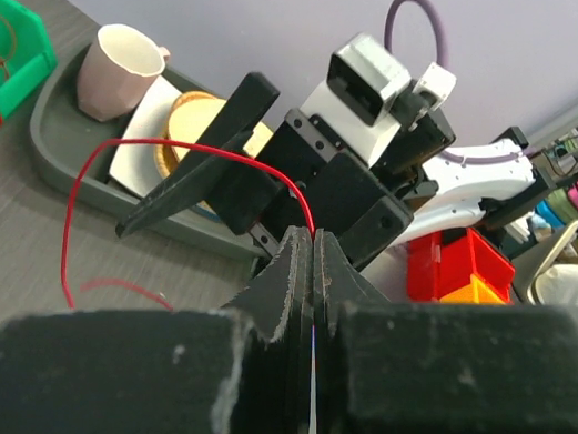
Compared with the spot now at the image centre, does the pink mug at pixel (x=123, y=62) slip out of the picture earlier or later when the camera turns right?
earlier

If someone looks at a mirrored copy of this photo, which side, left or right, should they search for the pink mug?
right

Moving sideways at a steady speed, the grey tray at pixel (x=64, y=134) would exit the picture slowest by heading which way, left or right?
right

